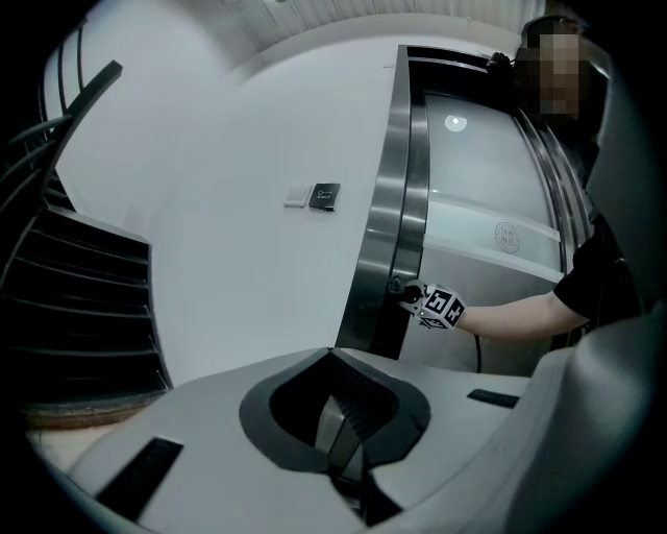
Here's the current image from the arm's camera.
1. If I'm looking through this camera, how far away is pixel (463, 153)?
It's roughly 21.0 inches from the lens.
2. From the camera's point of view, is pixel (394, 124) or pixel (347, 323) farther away?
pixel (394, 124)
3. Given pixel (395, 142) and pixel (216, 358), return the one farther from the camera.
Pixel (216, 358) is the farther one.
4. Tell me if pixel (291, 248) is beyond 38 inches from the camera.
no
5. Estimate how far from the lens pixel (460, 205) is.
Pixel (460, 205) sits about 19.8 inches away.
